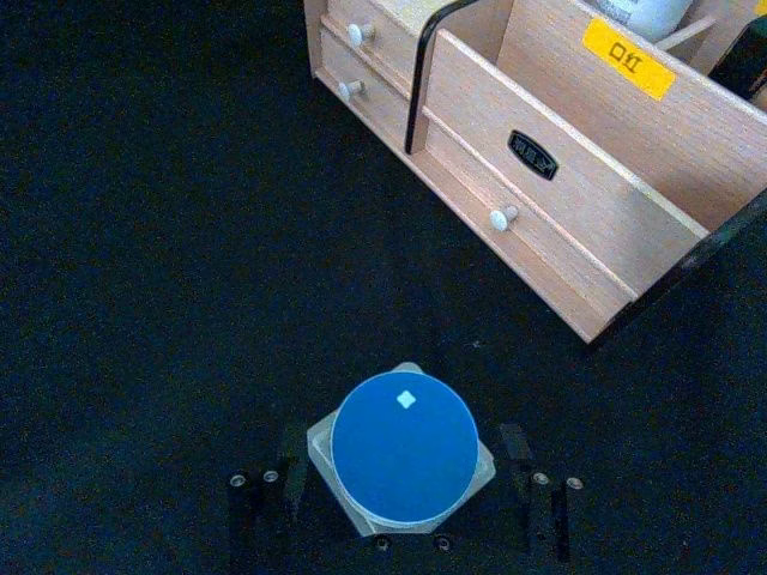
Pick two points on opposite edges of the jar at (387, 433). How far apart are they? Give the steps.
Real span ≈ 5.6 cm
Endpoints: (356, 387), (446, 519)
Span in pixels = √((446 − 356)² + (519 − 387)²) = 160 px
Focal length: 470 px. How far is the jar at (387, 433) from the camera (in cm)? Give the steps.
Distance = focal length × real span / span in pixels = 470 × 5.6 / 160 = 16.4 cm
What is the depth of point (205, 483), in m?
0.212
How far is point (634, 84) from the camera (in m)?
0.226
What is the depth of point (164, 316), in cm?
25.1
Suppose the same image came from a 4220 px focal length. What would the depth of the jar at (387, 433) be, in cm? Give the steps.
Distance = focal length × real span / span in pixels = 4220 × 5.6 / 160 = 147.7 cm
